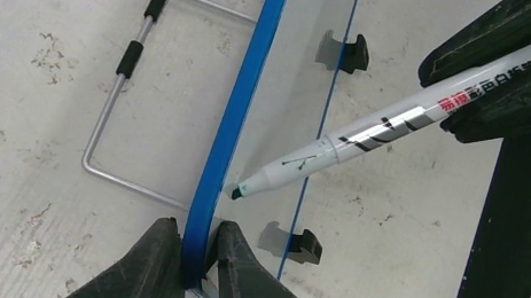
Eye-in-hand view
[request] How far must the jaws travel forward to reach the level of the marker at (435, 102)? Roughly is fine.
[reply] 0.02 m
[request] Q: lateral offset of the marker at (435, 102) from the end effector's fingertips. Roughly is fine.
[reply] right by 0.07 m
